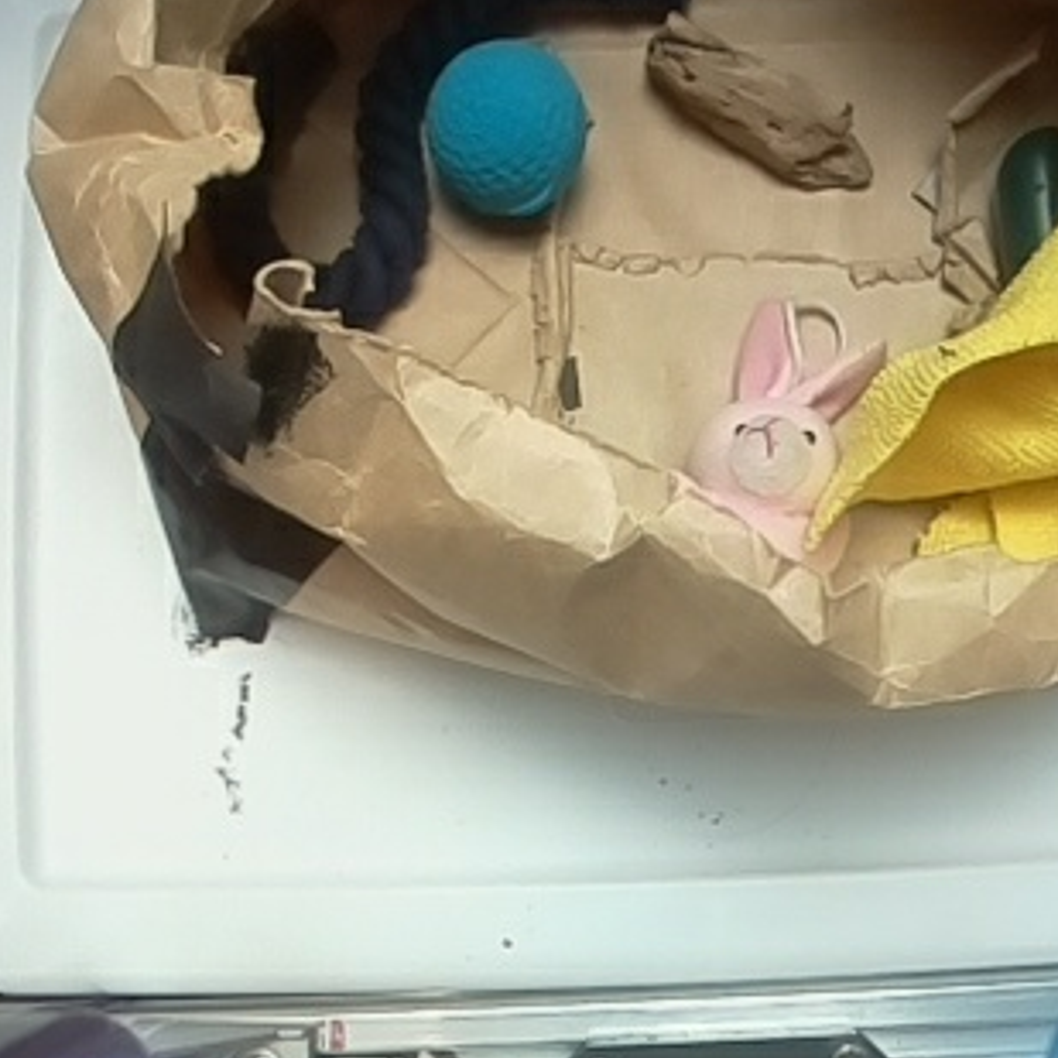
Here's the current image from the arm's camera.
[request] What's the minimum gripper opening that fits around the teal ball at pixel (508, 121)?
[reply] about 4 centimetres
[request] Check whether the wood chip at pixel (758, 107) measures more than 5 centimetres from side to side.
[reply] nope
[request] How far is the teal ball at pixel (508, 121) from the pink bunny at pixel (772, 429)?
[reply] about 10 centimetres
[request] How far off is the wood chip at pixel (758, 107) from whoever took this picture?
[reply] about 29 centimetres
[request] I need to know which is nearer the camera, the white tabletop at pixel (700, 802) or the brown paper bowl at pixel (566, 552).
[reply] the brown paper bowl
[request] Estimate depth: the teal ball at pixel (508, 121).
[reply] about 27 centimetres
